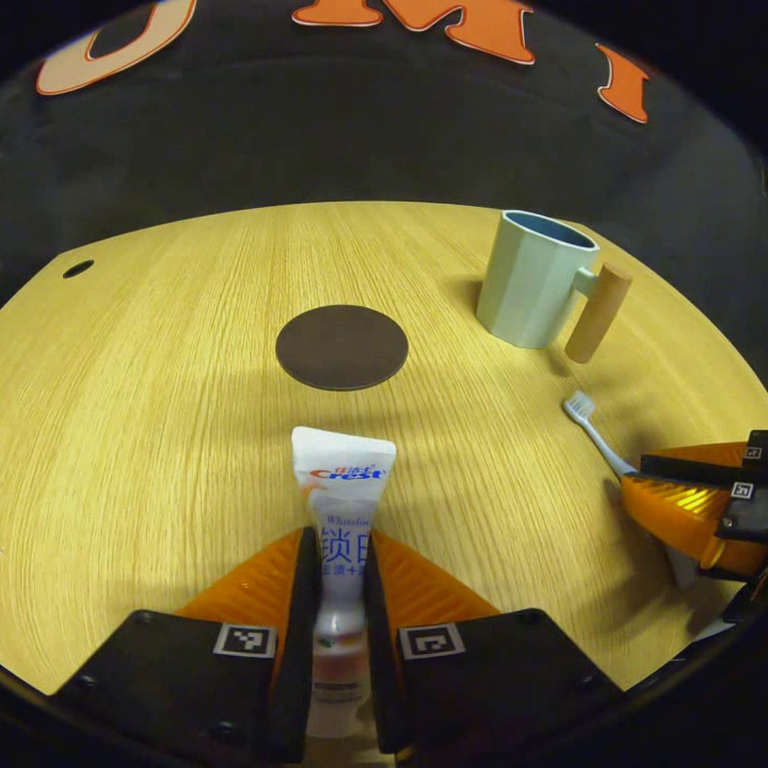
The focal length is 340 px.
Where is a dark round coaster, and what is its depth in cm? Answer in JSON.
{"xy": [342, 342], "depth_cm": 21.5}
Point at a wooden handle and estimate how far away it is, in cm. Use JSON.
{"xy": [613, 281], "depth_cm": 12.8}
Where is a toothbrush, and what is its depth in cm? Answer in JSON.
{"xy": [579, 406], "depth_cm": 17.2}
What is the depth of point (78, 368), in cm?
21.4
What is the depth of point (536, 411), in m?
0.180
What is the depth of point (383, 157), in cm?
39.4
